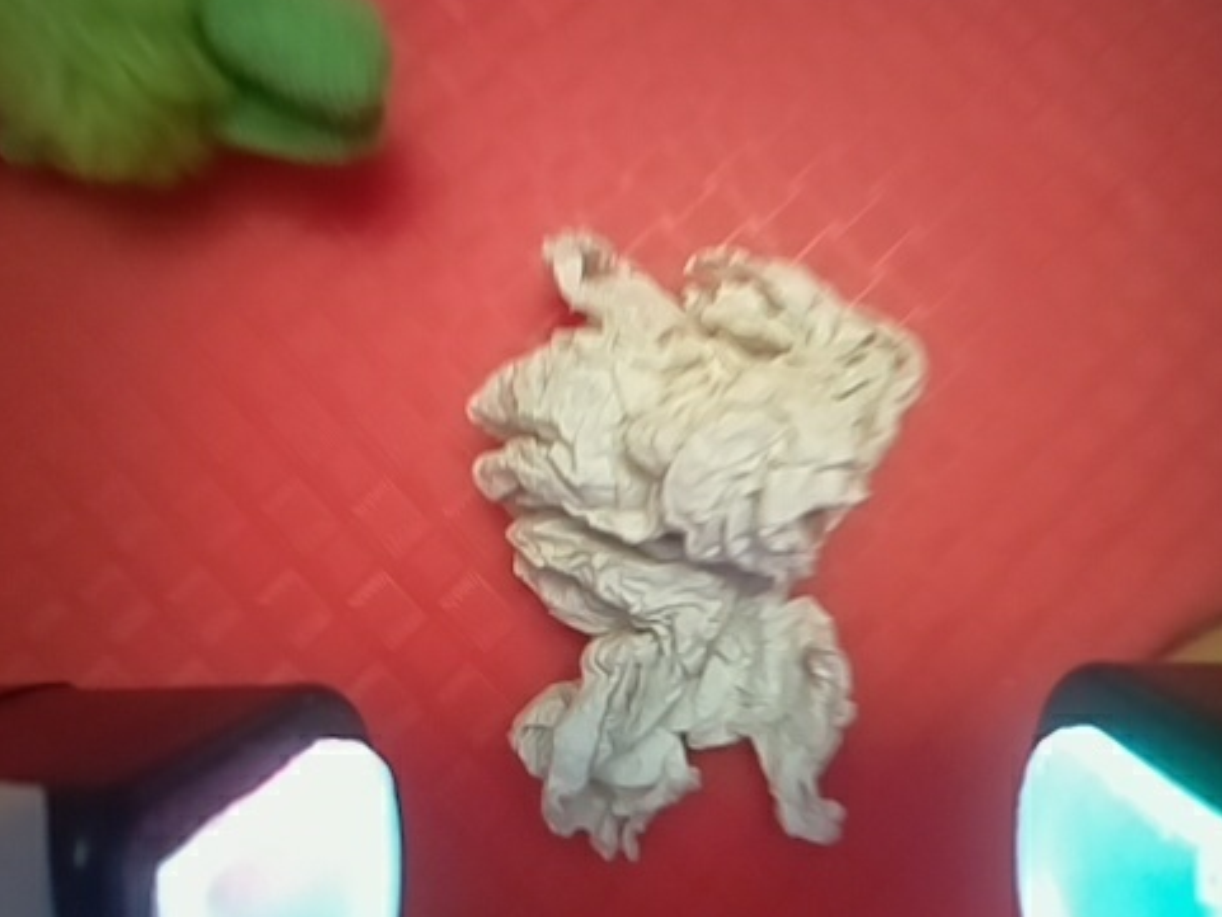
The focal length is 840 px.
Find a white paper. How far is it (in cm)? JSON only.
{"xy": [689, 440], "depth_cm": 8.3}
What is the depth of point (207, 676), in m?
0.103
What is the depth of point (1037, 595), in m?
0.114
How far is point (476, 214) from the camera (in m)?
0.114
